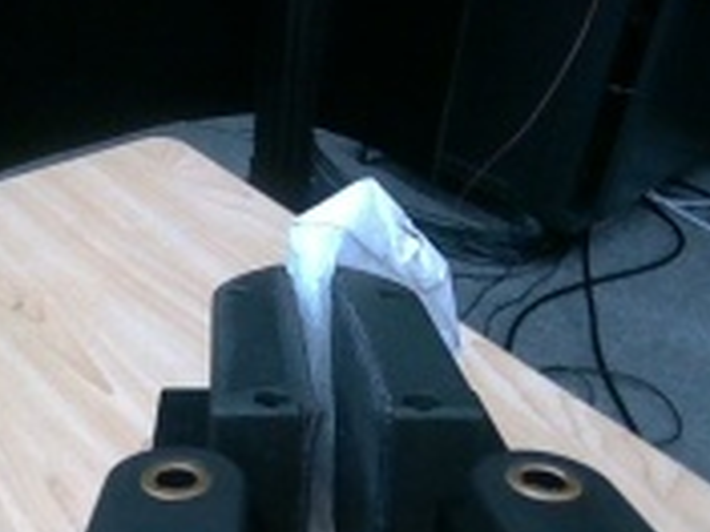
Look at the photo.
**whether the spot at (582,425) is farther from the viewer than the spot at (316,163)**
No.

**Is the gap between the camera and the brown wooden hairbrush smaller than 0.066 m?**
I don't see the brown wooden hairbrush anywhere in the frame.

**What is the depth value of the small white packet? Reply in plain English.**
Somewhere near 0.117 m.

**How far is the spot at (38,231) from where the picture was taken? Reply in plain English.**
Maybe 0.549 m.

